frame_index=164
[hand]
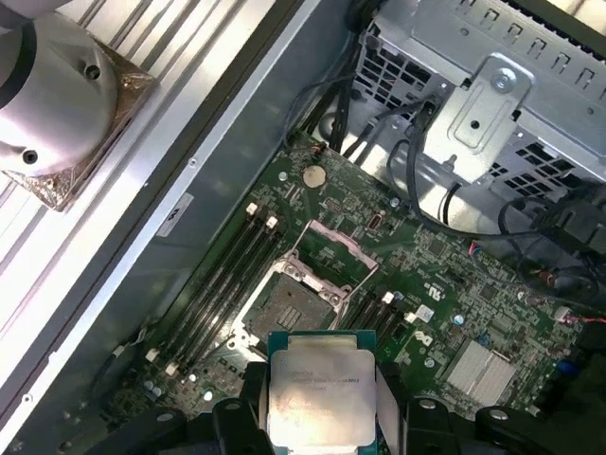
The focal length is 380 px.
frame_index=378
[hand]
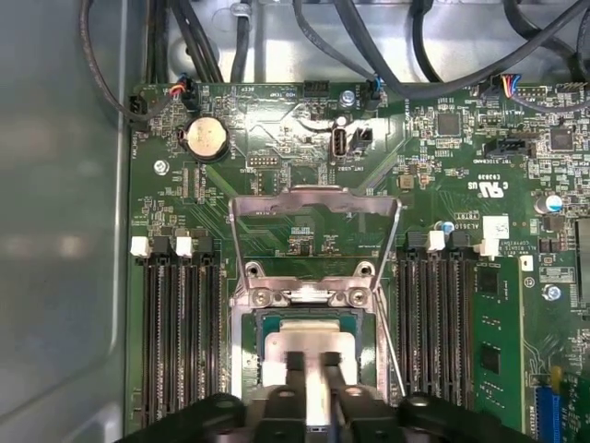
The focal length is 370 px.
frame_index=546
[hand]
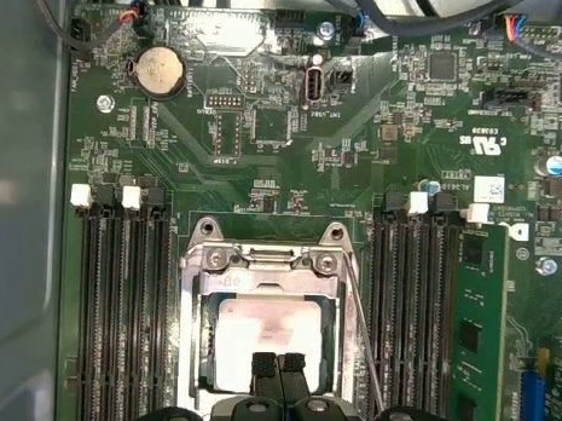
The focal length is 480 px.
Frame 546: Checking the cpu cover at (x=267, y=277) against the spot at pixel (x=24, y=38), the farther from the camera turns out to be the cpu cover at (x=267, y=277).
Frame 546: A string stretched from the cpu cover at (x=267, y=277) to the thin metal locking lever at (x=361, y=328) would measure 1.8 in.
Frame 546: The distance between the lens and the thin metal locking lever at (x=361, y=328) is 8.2 in.
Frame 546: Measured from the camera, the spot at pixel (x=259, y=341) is 7.9 in away.
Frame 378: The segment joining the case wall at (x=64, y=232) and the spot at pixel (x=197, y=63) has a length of 4.5 in.
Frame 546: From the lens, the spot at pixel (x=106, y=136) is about 7.9 in away.
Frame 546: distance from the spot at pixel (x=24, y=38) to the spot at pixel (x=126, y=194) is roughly 2.6 in
